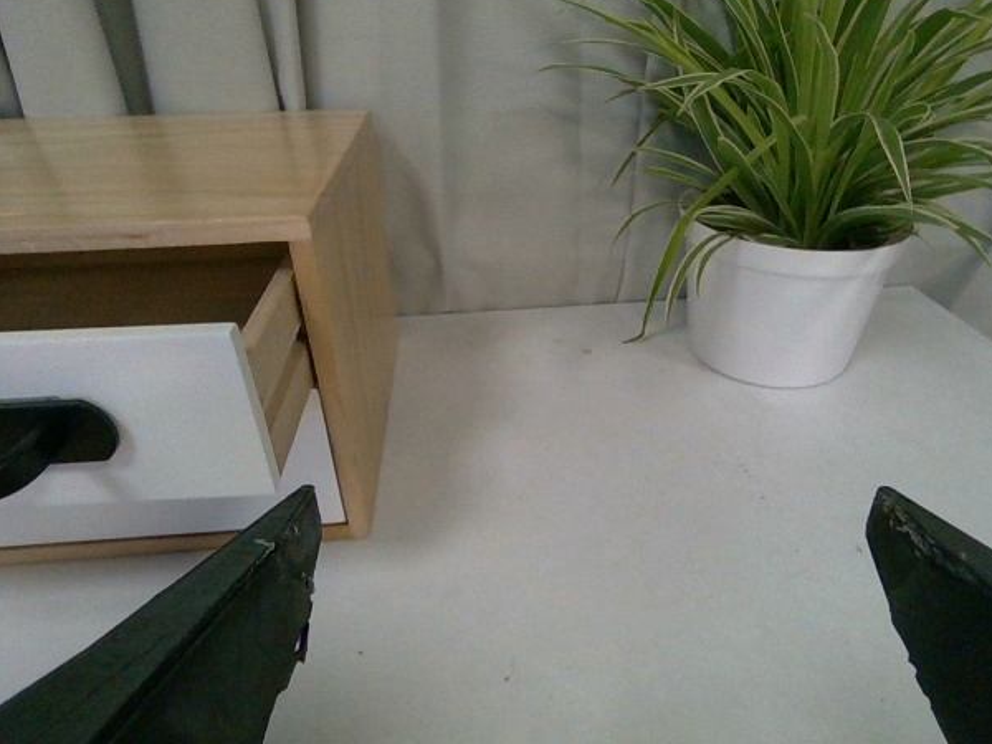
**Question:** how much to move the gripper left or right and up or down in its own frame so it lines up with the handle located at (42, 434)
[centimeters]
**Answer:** left: 18.3 cm; down: 7.3 cm

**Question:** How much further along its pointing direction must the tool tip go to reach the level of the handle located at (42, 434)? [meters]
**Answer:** 0.113 m

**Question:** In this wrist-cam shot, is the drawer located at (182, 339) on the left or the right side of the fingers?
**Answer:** left

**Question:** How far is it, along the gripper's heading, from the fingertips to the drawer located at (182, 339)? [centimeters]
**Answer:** 12.8 cm

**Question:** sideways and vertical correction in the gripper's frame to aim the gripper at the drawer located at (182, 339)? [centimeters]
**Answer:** left: 13.0 cm; down: 4.2 cm

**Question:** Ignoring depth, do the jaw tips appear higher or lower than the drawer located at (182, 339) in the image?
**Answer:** lower

